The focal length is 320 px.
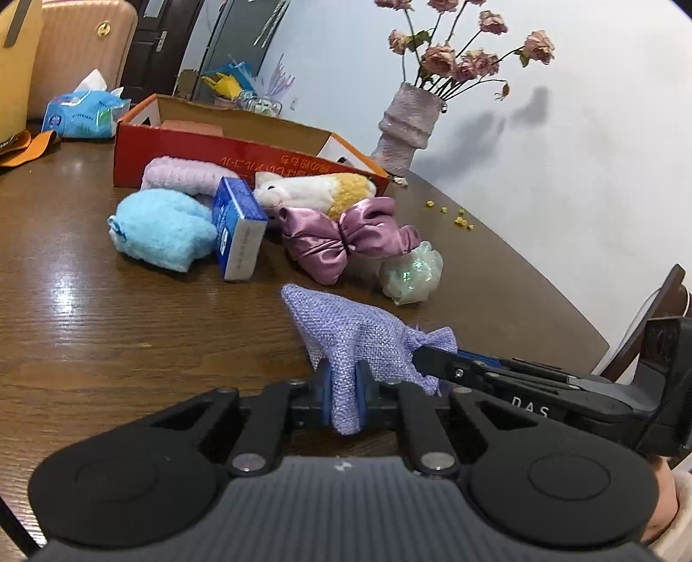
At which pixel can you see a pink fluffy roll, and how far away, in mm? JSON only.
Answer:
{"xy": [182, 175], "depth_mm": 251}

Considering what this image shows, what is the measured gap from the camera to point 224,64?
229.4 centimetres

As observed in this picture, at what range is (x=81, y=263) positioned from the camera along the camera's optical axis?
17.7 centimetres

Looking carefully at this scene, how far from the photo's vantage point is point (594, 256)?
0.559 meters

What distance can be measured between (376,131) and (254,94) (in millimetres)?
1460

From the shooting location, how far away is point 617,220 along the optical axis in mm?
505

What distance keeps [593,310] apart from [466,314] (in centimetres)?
47.2

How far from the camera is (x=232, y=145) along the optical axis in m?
0.308

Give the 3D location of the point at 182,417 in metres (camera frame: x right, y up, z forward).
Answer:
(-0.045, -0.036, 0.076)

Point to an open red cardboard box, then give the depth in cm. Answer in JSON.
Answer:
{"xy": [242, 151], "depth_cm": 31.8}

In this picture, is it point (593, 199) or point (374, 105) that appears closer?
point (593, 199)

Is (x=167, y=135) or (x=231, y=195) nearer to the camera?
(x=231, y=195)

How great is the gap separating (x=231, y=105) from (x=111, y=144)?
2255mm

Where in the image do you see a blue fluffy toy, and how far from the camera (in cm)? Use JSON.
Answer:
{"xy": [162, 229], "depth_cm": 19.7}

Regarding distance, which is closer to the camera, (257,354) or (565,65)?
(257,354)

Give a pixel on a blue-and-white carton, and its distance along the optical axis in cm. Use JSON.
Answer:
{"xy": [238, 229], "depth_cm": 20.8}

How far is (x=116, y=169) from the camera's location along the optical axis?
264 millimetres

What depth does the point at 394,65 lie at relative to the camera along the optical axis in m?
1.092

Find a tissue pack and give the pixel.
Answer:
(82, 115)

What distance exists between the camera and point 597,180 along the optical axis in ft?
1.752

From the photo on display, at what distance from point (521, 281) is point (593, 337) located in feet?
0.675

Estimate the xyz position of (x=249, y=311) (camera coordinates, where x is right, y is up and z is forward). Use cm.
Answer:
(-6.6, -1.6, 21.8)

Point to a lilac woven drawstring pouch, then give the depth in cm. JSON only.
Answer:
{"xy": [346, 329], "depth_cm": 16.6}
